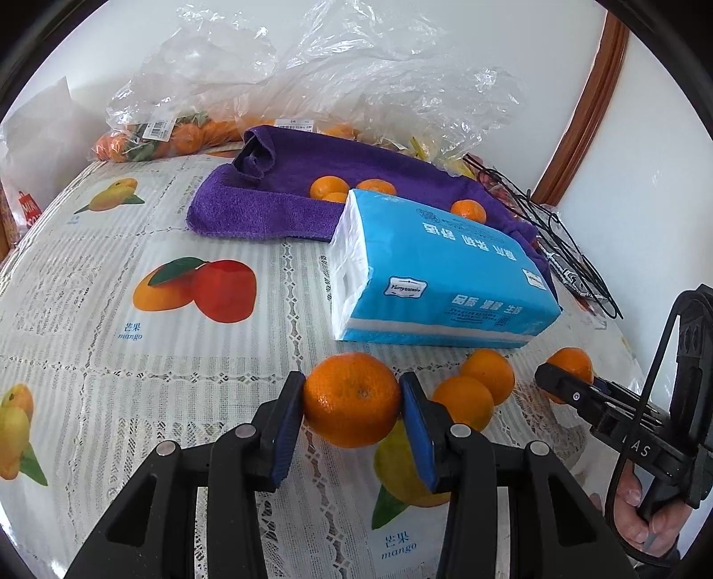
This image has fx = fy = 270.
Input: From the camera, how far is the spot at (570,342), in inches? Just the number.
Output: 9.3
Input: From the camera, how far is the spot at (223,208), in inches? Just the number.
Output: 6.6
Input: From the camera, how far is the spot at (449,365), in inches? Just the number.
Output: 6.6
